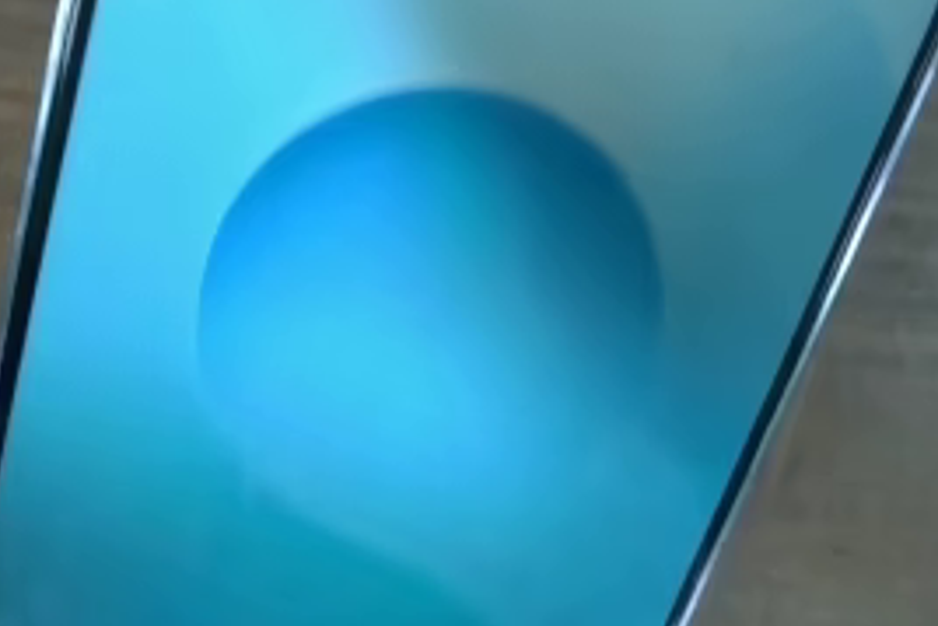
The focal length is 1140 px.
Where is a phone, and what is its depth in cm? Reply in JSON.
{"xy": [505, 12], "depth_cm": 9.1}
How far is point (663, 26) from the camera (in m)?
0.094
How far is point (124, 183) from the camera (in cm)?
9.1
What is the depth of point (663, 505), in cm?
11.2
